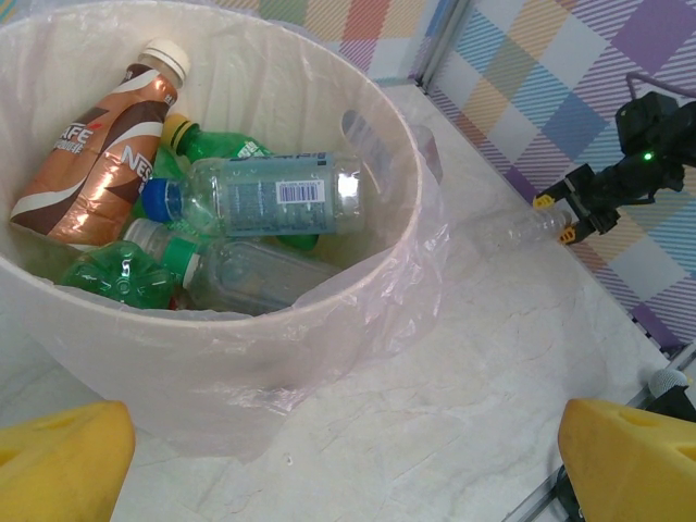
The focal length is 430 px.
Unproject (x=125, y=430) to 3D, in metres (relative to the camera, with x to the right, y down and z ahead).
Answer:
(-0.047, 0.036, 0.092)

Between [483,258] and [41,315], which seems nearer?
[41,315]

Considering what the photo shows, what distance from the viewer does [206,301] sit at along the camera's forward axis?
0.311 m

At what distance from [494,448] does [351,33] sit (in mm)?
721

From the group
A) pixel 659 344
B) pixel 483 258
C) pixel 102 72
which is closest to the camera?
pixel 102 72

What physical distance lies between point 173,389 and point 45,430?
0.353ft

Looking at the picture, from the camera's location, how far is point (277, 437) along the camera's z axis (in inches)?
17.22

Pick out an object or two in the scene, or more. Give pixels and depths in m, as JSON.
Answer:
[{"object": "brown bottle", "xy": [103, 152], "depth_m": 0.269}]

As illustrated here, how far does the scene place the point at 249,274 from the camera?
30.8 centimetres

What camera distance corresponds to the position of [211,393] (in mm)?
180

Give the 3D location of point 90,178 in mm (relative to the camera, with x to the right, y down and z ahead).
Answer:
(-157, -52, 265)

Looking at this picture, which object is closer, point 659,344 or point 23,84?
point 23,84

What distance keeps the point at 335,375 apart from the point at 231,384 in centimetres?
5.1

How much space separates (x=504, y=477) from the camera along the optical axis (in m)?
0.479

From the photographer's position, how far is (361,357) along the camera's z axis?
8.40 inches

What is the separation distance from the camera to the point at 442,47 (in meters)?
0.902

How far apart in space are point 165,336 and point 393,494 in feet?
1.187

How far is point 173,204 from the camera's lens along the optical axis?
0.312 meters
